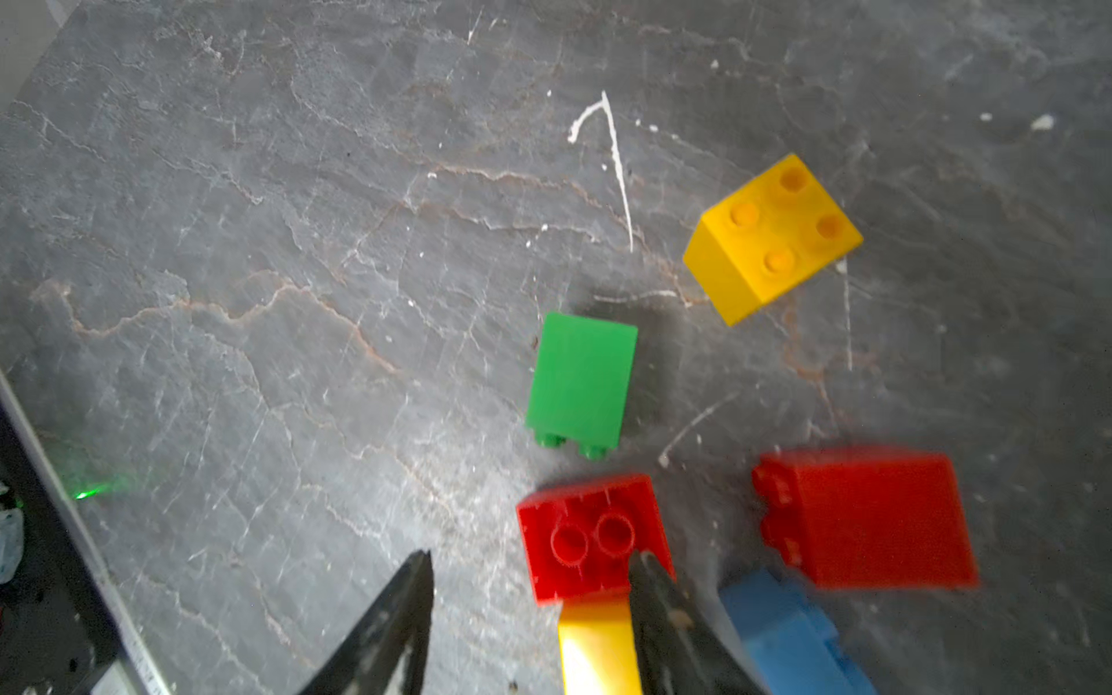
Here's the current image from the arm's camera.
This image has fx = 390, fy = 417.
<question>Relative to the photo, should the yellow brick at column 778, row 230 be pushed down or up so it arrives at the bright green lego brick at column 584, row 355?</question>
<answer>down</answer>
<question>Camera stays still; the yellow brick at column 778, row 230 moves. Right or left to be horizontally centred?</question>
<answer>left</answer>
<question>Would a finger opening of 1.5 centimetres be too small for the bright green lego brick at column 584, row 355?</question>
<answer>yes</answer>
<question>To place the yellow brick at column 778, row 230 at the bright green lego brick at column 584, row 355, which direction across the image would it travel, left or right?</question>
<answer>left</answer>
